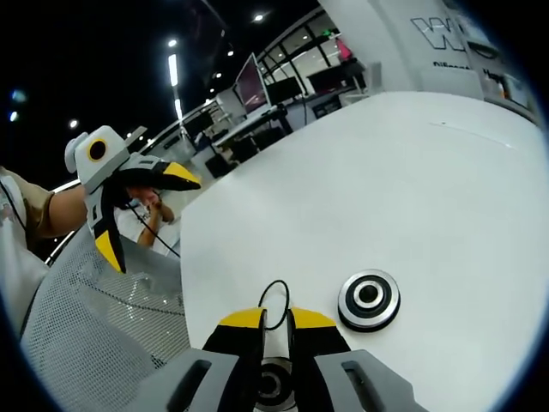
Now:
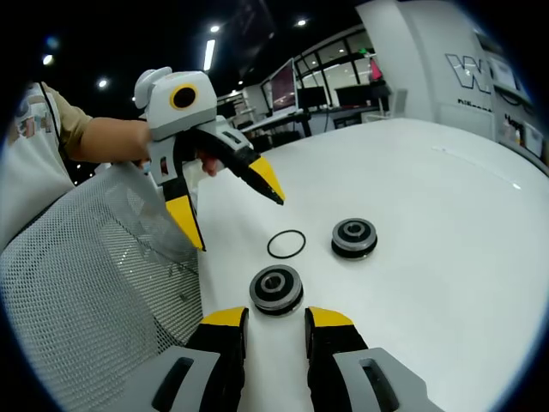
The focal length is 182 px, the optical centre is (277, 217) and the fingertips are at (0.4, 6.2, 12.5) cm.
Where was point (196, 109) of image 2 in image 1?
[110, 156]
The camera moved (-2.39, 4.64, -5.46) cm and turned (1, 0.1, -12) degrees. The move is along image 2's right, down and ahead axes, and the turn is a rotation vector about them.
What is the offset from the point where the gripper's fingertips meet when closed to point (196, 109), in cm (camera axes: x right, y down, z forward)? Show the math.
In image 1: (110, 156)
Lens distortion: too large to triangulate
Depth ≈ 14.4 cm
Right of the camera ≈ -8.0 cm
Down from the camera ≈ -10.7 cm
From the fingertips = (right, down, depth) - fingertips = (-8.0, -10.7, 14.4) - (0.4, 6.2, 12.5) = (-8.4, -16.9, 1.9) cm
If I closed now, would that point be between the fingertips? no
